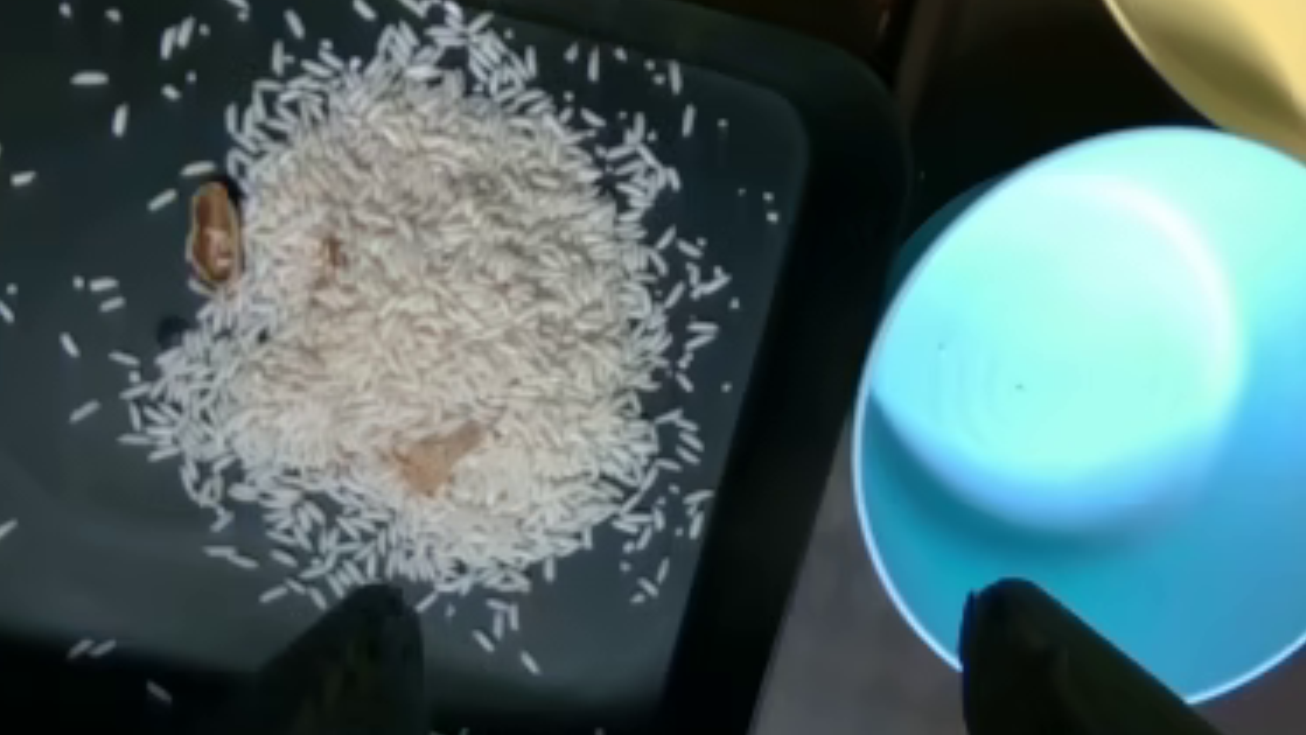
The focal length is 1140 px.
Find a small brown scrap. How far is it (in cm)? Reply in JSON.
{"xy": [211, 243], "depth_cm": 23.8}
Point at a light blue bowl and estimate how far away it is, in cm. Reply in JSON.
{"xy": [1139, 411], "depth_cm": 27.0}
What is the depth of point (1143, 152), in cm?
23.4
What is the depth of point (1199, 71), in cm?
25.8
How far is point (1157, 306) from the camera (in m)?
0.265
